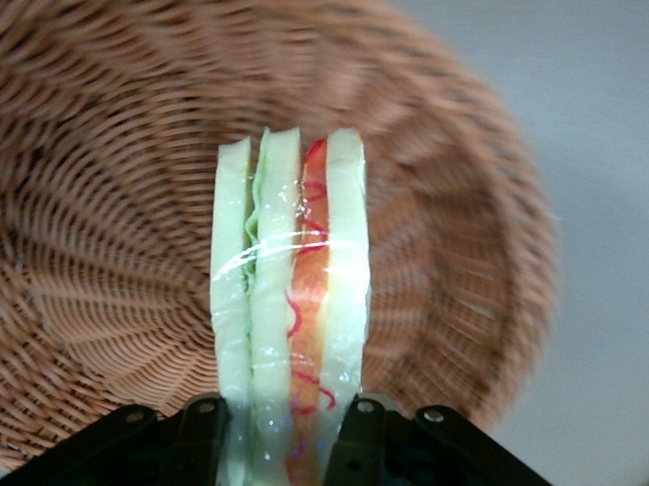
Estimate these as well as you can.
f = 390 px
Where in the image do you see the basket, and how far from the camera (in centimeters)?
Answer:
<113, 203>, 19 centimetres
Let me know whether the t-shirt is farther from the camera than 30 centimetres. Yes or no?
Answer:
not found
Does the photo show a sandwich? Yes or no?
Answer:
yes
